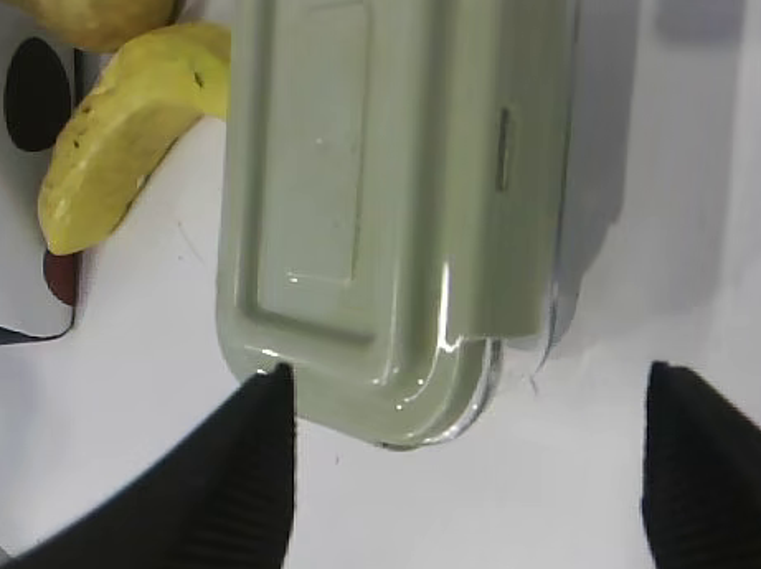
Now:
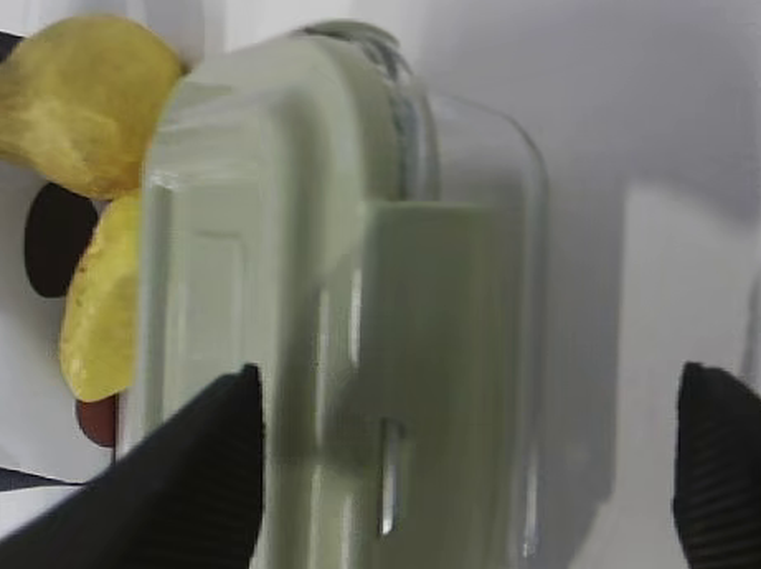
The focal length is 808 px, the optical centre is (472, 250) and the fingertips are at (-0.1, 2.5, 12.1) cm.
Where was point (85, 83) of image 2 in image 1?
out of view
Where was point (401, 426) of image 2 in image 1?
[514, 122]
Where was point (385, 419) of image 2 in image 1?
[506, 110]
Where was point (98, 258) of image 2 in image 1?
[107, 95]
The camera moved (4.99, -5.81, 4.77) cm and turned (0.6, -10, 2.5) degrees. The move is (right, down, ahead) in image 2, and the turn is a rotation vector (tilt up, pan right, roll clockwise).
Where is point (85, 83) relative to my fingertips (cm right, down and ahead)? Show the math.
In image 1: out of view, so can't triangulate
Depth by eye ≈ 31.4 cm
Right of the camera ≈ -14.9 cm
Down from the camera ≈ -6.4 cm
Offset = (right, down, depth) - fingertips = (-14.9, -6.4, 31.4) - (-0.1, 2.5, 12.1) = (-14.8, -8.9, 19.3) cm
Between the fingers? no
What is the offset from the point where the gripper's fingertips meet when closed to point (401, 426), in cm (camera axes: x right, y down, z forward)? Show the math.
In image 1: (514, 122)
Lens distortion: small
With the camera's turn undone = (514, 122) rotated by (-0.6, 10, -2.5) degrees = (652, 123)
Disparity in y = 123 - 426 = -303 px
Pixels from centre = 123 - 250 = -127 px
Depth = (focal length × move down - pixels from centre × move ahead) / disparity = (808 × (-5.81) - (-127) × 4.77) / (-303) = (-4694.48 - (-605.79)) / (-303) = -4088.69 / (-303) = 13.5 cm
Right of the camera = (x - centre x) × depth / focal length = (401 - 472) × 13.5 / 808 = -1.2 cm
Down from the camera = (y - centre y) × depth / focal length = (426 - 250) × 13.5 / 808 = 2.9 cm
Offset = (right, down, depth) - fingertips = (-1.2, 2.9, 13.5) - (-0.1, 2.5, 12.1) = (-1.1, 0.4, 1.4) cm
Between the fingers? maybe
